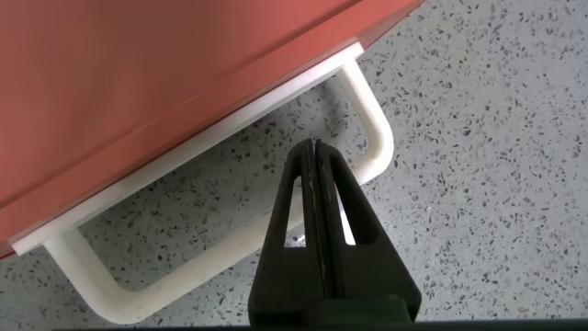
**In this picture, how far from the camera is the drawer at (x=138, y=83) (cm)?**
9 cm

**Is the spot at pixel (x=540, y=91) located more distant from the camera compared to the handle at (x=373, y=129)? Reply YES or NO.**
YES

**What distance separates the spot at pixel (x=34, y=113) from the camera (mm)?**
86 mm

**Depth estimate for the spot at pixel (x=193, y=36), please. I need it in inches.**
4 in

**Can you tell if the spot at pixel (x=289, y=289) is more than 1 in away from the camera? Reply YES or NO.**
YES

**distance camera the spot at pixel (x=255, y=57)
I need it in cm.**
9 cm

